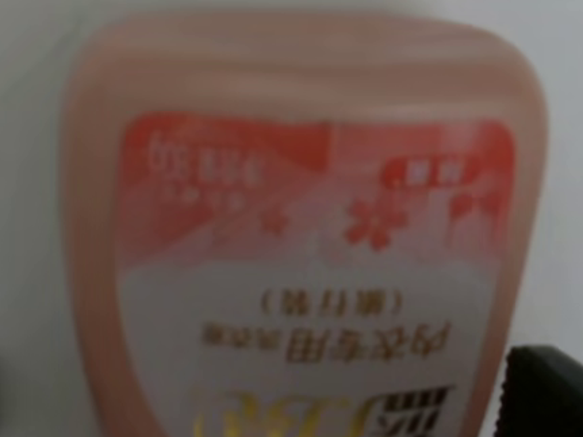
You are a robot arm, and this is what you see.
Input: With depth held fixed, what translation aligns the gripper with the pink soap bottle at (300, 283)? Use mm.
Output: right: 5 millimeters; up: 34 millimeters
